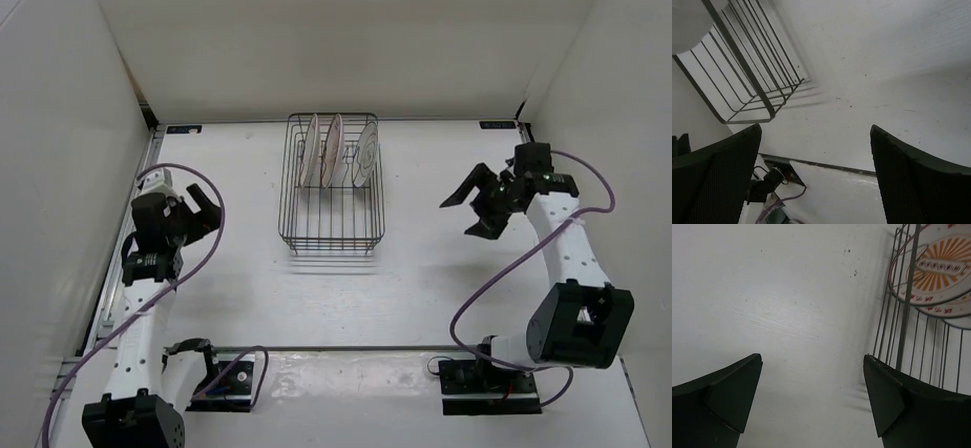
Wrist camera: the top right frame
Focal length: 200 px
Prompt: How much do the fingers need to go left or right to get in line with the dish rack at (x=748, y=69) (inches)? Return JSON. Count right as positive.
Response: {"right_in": -3.7}

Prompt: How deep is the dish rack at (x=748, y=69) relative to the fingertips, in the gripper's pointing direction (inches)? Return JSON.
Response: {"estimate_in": 4.7}

